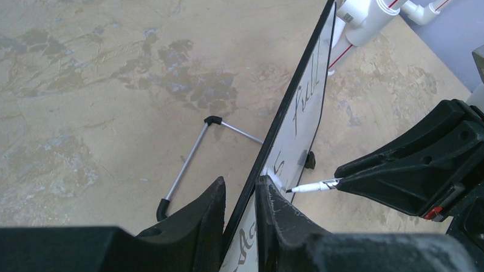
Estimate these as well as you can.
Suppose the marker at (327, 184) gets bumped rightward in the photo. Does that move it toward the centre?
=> no
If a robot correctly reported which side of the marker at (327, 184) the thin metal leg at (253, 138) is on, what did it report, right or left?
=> left
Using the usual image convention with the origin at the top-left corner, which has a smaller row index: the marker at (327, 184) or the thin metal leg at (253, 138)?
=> the thin metal leg
